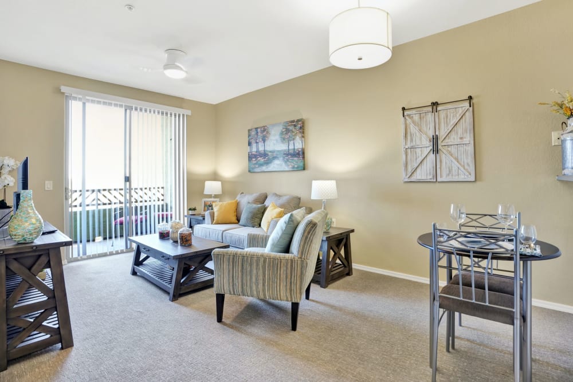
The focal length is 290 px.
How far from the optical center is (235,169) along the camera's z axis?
553 centimetres

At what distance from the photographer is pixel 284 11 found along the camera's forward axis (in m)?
2.72

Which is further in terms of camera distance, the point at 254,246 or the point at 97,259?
the point at 97,259

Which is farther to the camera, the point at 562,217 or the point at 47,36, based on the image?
the point at 47,36

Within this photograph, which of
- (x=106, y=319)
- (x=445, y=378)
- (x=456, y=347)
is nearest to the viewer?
(x=445, y=378)

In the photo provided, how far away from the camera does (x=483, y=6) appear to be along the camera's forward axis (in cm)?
266

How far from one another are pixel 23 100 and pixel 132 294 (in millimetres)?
3131

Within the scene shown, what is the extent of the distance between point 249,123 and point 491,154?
146 inches

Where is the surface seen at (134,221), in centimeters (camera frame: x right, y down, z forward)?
(-254, 52, 483)

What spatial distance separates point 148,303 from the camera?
2.75 m

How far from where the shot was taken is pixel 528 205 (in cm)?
267

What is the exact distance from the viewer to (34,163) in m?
3.95

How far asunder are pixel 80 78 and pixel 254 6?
3.23 metres

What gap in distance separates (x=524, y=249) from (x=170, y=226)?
127 inches

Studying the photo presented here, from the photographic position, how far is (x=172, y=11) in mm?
2727

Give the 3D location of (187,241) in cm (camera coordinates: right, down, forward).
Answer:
(-109, 56, 318)

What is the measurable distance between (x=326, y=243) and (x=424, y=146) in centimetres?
153

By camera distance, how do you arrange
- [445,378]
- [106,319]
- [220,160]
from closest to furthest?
[445,378], [106,319], [220,160]

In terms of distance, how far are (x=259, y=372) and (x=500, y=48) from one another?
3480 mm

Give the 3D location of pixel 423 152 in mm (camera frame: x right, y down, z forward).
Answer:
(1529, -434, 3213)

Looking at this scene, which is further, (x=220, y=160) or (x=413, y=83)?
(x=220, y=160)

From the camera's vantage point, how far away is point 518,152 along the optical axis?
2.69 metres

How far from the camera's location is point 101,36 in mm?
3160
